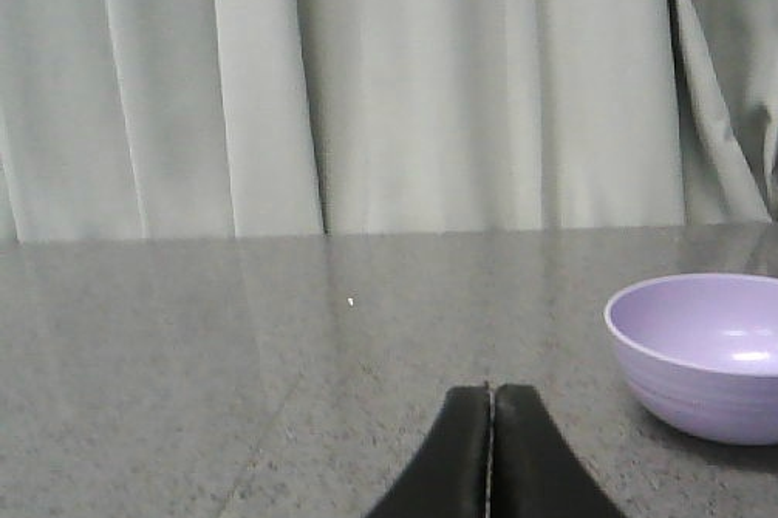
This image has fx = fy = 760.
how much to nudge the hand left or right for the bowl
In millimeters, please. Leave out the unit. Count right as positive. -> 163
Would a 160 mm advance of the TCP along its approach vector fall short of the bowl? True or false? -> true
